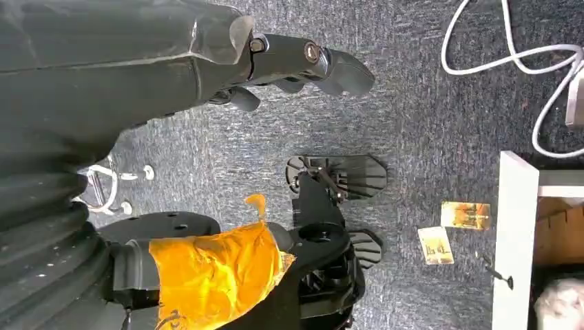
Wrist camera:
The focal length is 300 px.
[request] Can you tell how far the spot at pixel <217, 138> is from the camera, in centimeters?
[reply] Roughly 82.5 centimeters from the viewpoint.
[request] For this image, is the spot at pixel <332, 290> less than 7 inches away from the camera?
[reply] no
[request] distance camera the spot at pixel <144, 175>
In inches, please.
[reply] I'd say 39.0 inches.
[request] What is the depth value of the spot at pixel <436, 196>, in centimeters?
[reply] About 62.3 centimeters from the camera.
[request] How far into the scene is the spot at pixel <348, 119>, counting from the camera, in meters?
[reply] Roughly 0.660 meters from the viewpoint.
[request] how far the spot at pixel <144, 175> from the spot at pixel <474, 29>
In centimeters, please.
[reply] Estimated: 99.2 centimeters.
